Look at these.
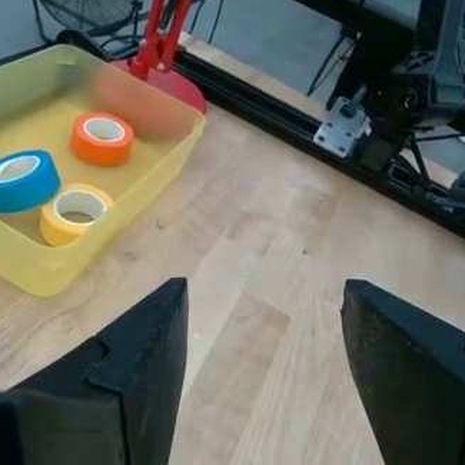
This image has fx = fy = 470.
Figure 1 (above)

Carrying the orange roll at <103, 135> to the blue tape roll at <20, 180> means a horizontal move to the left in the frame.
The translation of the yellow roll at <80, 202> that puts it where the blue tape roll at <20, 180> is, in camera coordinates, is 4 centimeters to the left, 2 centimeters up and 4 centimeters back.
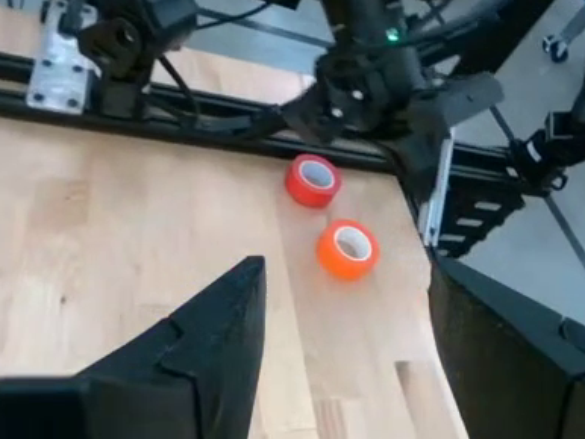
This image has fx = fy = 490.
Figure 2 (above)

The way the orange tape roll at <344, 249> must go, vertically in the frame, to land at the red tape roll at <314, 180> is up.
